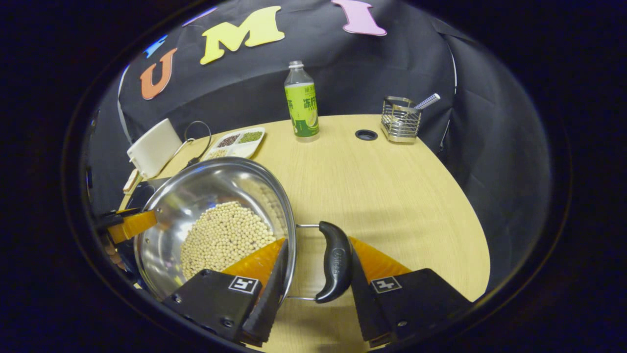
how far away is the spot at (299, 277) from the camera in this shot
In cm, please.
The spot at (299, 277) sits about 14.9 centimeters away.
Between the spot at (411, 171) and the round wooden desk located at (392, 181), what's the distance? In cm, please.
I'd say 5.5 centimeters.
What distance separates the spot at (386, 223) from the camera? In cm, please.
18.8 centimeters or so.
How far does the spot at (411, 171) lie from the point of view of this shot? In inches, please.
It's about 9.9 inches away.
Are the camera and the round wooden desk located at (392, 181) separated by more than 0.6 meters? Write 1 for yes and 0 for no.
0
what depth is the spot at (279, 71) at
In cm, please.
Somewhere near 43.4 centimeters.
